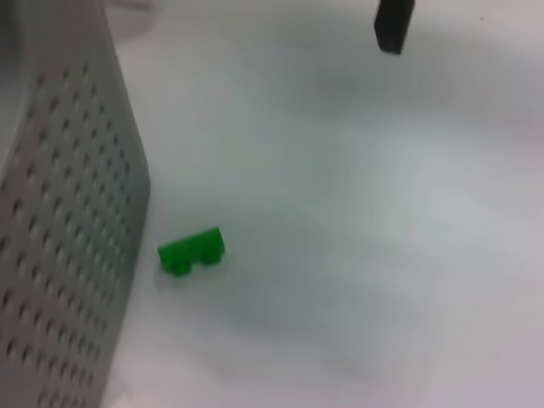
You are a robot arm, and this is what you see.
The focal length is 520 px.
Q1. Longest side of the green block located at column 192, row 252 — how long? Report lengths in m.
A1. 0.032 meters.

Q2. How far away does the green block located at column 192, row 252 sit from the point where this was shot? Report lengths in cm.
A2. 25.1 centimeters.

